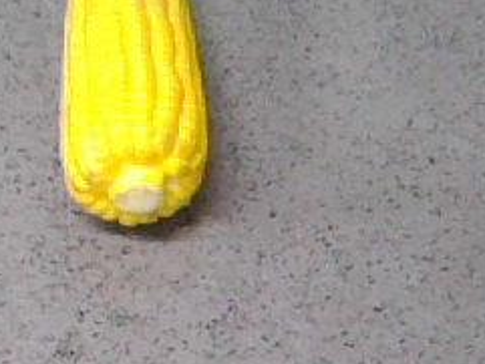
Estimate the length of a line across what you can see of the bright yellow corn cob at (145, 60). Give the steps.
Physical size ≈ 4.9 cm
Edge pixels: (65, 57), (197, 63)
Apparent size = sqrt((197 - 65)^2 + (63 - 57)^2) = 132 px
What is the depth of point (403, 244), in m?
0.350
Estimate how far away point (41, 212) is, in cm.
36.0
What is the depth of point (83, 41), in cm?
36.0
